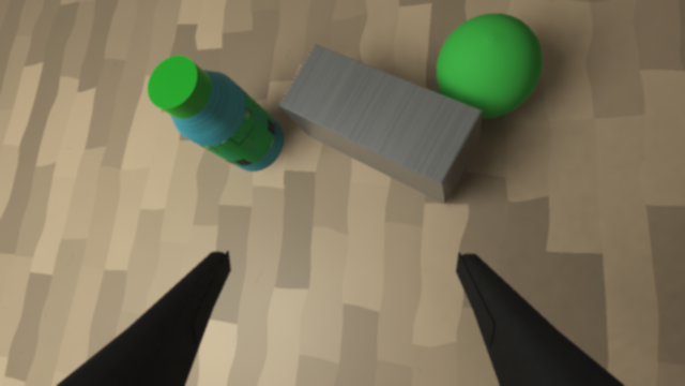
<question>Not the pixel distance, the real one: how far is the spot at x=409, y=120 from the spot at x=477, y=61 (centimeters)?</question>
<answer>4.5cm</answer>
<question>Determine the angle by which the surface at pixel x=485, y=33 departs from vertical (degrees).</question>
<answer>80°</answer>
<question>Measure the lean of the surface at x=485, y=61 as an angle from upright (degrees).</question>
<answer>67°</answer>
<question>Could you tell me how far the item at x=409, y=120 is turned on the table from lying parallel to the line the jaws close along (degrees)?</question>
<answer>31°</answer>
